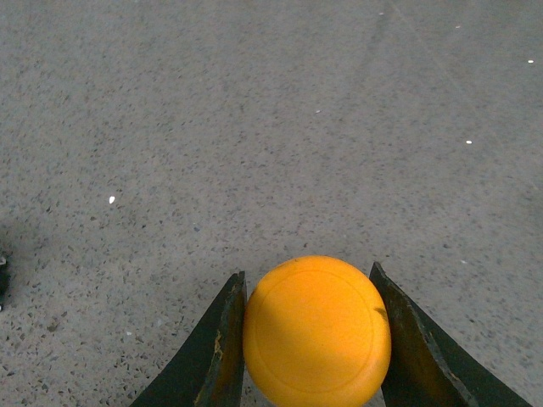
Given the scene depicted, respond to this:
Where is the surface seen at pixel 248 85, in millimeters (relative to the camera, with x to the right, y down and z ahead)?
(-21, -110, 301)

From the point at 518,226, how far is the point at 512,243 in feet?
0.063

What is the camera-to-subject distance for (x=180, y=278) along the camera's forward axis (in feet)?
0.627

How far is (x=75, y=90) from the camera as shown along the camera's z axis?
0.265 meters

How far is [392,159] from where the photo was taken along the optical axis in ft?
0.876

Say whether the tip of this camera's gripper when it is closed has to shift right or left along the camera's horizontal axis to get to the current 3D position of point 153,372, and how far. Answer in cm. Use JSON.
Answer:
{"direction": "left", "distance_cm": 6.6}

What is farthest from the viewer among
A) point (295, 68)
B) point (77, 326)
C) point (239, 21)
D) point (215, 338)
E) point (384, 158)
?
point (239, 21)

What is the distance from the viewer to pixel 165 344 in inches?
6.72

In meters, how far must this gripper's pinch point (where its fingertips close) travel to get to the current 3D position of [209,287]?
0.102

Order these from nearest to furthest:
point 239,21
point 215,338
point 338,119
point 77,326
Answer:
point 215,338 → point 77,326 → point 338,119 → point 239,21

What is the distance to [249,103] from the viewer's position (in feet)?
0.941

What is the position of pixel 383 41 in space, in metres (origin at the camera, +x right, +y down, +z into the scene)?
(0.127, -0.189, 0.379)

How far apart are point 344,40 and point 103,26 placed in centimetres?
24.8

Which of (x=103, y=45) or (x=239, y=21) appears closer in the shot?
(x=103, y=45)

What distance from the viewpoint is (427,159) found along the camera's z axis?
273mm

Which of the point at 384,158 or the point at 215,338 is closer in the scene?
the point at 215,338

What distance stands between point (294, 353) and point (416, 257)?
0.166m

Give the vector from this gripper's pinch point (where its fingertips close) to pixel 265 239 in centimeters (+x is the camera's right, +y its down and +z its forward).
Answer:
(-1.3, -0.2, 11.2)

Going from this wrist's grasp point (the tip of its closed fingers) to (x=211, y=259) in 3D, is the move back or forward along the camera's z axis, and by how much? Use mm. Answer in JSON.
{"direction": "forward", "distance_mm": 98}

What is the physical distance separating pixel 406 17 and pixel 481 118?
0.184m

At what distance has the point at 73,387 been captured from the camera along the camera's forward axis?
15.5cm

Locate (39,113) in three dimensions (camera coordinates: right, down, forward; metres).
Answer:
(-0.170, -0.070, 0.246)

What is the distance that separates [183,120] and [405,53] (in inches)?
10.21

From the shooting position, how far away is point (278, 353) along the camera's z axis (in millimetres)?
78

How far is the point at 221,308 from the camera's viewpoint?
7.8cm

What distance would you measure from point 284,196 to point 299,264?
0.487ft

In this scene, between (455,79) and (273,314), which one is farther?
(455,79)
